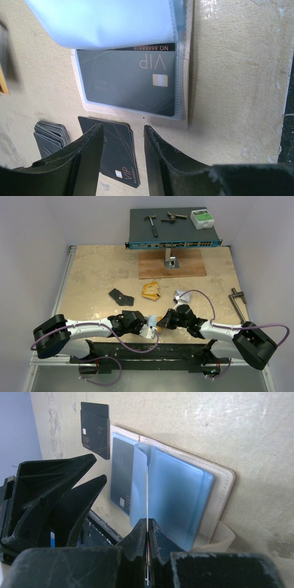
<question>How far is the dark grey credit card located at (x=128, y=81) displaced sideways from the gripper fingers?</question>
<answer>0.2 inches right.</answer>
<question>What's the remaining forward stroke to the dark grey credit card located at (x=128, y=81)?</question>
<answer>0.8 inches.</answer>
